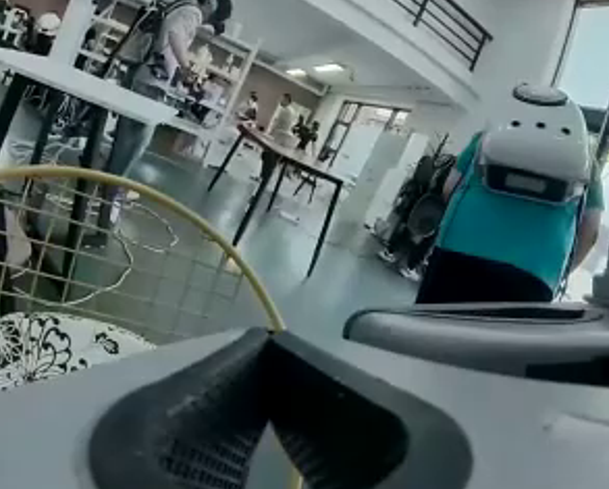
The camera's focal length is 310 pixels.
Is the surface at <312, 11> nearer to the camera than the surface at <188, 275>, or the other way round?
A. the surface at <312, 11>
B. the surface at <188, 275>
B

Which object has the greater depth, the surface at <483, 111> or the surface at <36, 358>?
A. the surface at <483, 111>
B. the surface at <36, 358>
A

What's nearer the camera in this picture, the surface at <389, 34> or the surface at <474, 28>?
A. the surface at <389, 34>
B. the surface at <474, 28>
A

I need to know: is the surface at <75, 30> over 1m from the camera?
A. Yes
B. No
A

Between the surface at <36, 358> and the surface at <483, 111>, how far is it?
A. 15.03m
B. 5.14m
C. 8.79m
B

